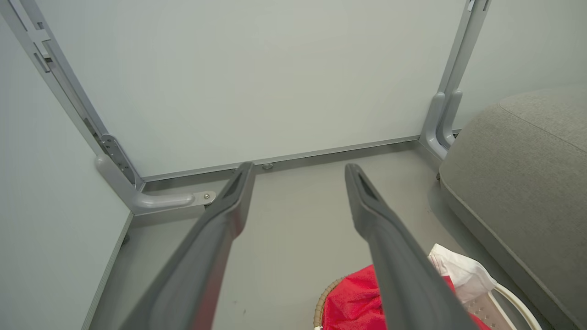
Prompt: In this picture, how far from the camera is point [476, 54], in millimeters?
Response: 640

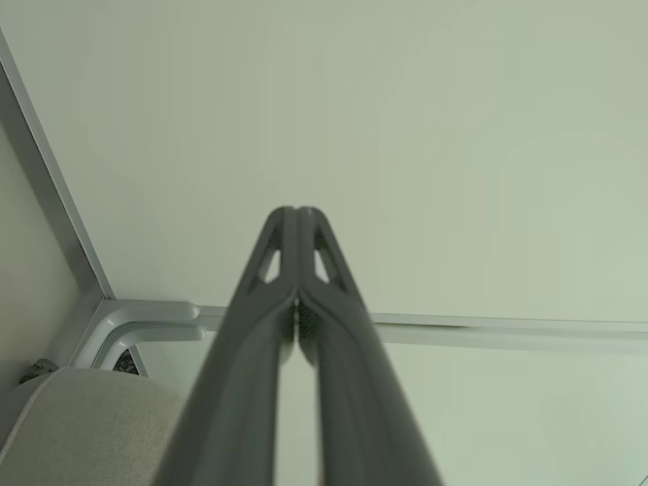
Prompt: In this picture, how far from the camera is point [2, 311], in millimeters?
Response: 630

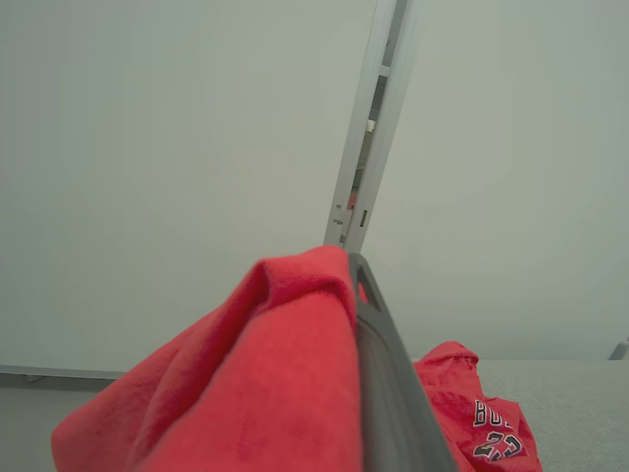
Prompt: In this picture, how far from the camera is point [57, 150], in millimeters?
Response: 522

